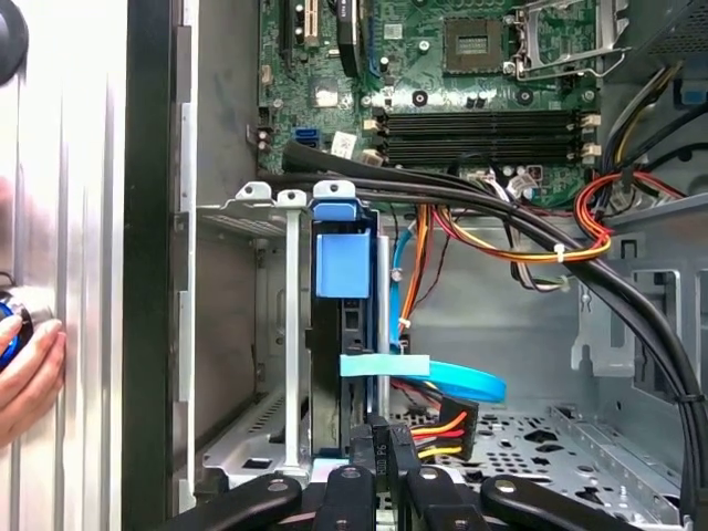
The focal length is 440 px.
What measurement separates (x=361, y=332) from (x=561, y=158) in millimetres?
212

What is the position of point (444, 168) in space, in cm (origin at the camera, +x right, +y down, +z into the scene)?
(6.2, -7.0, 30.1)

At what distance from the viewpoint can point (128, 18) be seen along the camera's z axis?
0.172m

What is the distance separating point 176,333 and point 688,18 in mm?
310

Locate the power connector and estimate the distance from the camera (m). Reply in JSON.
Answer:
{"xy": [443, 425], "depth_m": 0.182}

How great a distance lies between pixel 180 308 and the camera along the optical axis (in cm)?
17.5

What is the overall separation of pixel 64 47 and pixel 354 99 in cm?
25.4

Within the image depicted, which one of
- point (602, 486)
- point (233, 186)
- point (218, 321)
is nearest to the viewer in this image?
point (602, 486)

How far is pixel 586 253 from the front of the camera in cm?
22.3

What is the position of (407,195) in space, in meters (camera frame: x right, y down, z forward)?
(0.030, -0.043, 0.250)

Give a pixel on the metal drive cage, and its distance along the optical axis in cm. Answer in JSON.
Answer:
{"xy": [292, 332], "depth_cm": 18.3}

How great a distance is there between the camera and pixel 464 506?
9.3 centimetres

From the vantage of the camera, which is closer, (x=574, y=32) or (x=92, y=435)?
(x=574, y=32)

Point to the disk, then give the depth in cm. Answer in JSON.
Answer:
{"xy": [325, 343], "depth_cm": 18.3}

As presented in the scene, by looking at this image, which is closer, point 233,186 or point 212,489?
point 212,489

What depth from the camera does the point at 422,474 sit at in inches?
4.41

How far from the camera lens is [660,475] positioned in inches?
8.83

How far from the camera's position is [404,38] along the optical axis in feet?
1.052

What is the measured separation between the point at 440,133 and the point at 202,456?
25.0cm

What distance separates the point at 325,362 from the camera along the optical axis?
0.599 ft
